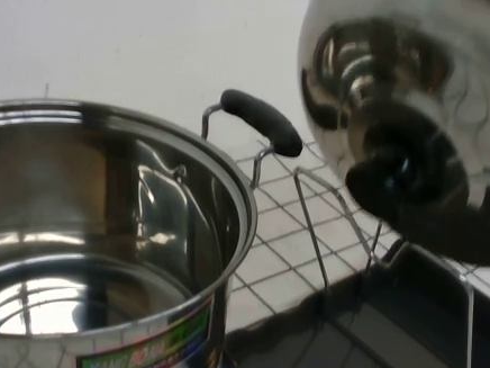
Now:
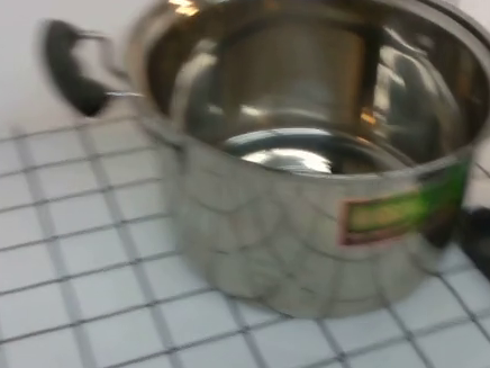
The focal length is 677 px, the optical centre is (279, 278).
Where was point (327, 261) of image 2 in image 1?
out of view
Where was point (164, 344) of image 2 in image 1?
out of view
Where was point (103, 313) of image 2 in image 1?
out of view
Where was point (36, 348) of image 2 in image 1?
out of view
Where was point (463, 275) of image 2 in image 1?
out of view
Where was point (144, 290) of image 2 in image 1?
out of view
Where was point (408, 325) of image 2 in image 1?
out of view
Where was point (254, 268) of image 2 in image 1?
out of view
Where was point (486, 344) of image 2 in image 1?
out of view
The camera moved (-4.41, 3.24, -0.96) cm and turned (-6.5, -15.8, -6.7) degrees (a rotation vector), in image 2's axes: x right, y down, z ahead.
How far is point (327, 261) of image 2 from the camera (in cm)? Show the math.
Same point in image 1: out of view, so can't triangulate
Depth by eye ≈ 39.8 cm
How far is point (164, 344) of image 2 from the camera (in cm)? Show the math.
Same point in image 1: out of view, so can't triangulate
Depth by eye ≈ 43.2 cm
